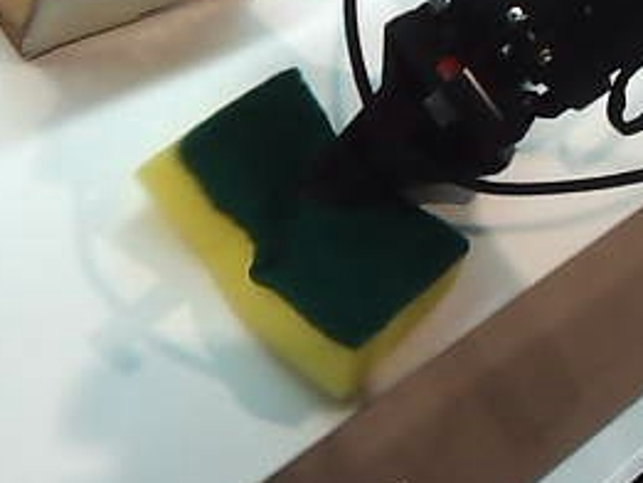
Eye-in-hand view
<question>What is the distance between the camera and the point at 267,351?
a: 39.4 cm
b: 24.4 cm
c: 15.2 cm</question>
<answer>a: 39.4 cm</answer>
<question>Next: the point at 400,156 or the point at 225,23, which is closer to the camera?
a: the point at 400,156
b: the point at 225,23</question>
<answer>a: the point at 400,156</answer>
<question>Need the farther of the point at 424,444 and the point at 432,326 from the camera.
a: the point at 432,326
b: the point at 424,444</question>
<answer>b: the point at 424,444</answer>
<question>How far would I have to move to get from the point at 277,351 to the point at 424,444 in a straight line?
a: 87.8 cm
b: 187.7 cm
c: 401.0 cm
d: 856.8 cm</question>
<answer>a: 87.8 cm</answer>
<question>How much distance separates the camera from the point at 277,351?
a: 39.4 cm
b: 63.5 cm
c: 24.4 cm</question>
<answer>a: 39.4 cm</answer>
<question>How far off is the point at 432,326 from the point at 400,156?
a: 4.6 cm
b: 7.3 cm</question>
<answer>b: 7.3 cm</answer>
